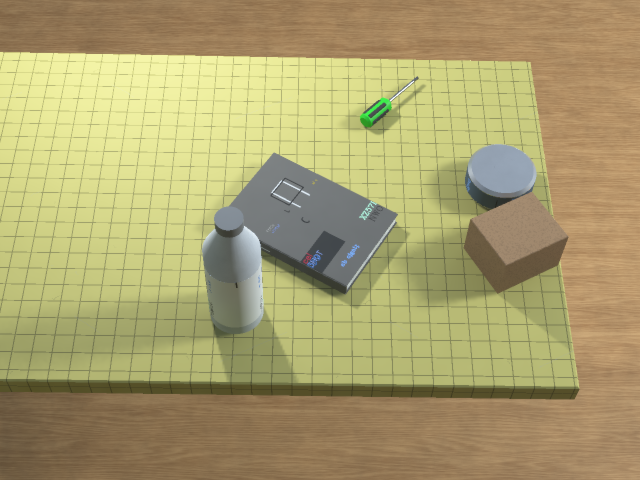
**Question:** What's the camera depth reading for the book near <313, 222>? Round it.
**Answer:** 1.3 m

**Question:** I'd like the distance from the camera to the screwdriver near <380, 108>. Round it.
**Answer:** 1.4 m

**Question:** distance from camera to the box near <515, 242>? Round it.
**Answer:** 1.2 m

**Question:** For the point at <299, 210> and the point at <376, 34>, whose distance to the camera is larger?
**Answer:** the point at <376, 34>

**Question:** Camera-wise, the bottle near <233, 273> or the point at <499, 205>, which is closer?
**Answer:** the bottle near <233, 273>

